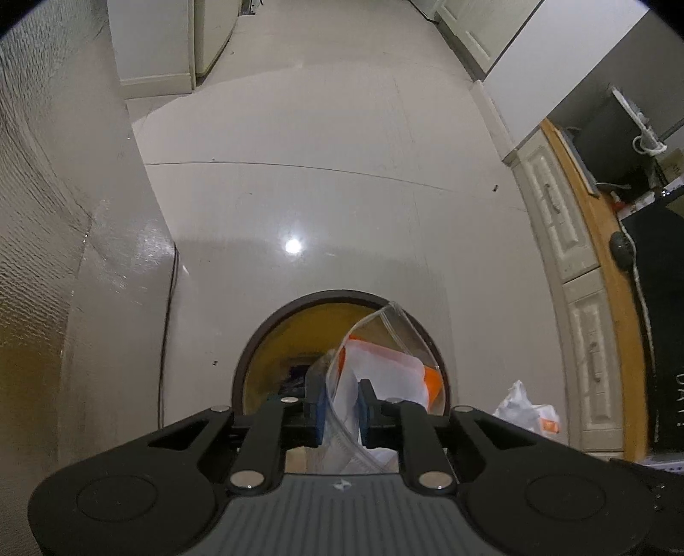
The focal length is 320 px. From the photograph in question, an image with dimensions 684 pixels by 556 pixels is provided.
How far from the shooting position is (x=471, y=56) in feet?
3.485

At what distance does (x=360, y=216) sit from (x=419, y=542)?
71.6 cm

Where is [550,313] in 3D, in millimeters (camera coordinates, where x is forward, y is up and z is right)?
(798, -2, 616)

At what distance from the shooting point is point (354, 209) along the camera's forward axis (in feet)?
2.332

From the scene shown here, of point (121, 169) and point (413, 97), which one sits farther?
point (413, 97)

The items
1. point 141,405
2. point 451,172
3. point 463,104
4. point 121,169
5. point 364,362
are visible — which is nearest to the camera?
point 364,362

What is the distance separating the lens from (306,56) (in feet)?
2.860

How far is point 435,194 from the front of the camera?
79.7cm

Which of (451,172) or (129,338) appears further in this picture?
(451,172)

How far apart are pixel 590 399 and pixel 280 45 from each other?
153.5 centimetres

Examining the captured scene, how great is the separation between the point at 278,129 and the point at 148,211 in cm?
50.6

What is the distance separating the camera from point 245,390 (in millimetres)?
313

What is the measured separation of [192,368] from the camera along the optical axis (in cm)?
53.1

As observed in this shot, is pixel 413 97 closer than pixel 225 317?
No

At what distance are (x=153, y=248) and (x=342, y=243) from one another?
0.390 metres

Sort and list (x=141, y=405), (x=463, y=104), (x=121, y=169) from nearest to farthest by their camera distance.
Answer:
1. (x=121, y=169)
2. (x=141, y=405)
3. (x=463, y=104)

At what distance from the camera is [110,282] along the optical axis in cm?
26.4

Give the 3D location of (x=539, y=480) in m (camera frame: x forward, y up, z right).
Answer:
(0.053, -0.036, 0.043)

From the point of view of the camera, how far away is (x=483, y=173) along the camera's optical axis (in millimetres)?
889

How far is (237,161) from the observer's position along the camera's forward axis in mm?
672

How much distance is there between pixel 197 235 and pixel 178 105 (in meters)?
0.466

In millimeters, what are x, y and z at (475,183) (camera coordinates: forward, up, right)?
(859, 394, 409)

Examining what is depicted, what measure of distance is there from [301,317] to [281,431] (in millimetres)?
292
